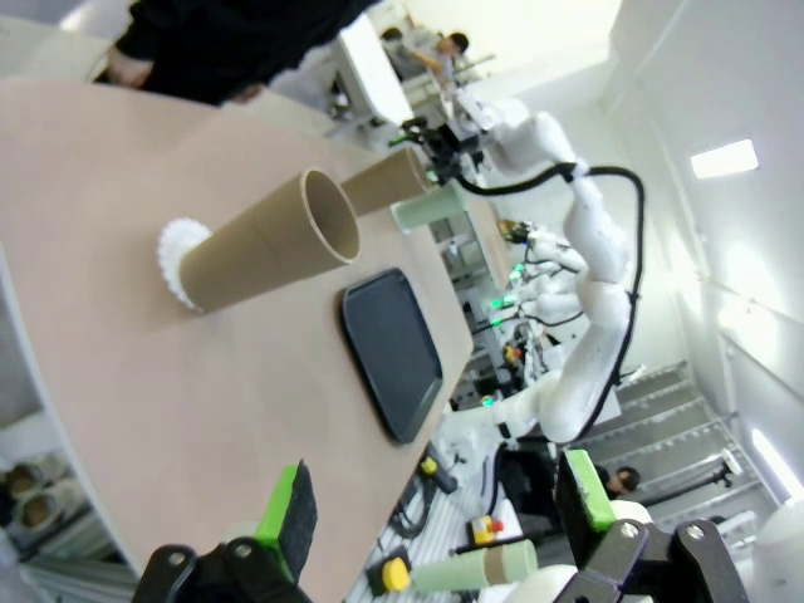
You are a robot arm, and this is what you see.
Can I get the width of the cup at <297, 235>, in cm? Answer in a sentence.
To grasp the cup at <297, 235>, the gripper must open about 7.1 centimetres.
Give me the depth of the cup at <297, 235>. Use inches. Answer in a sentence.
Measured from the camera, the cup at <297, 235> is 13.3 inches away.
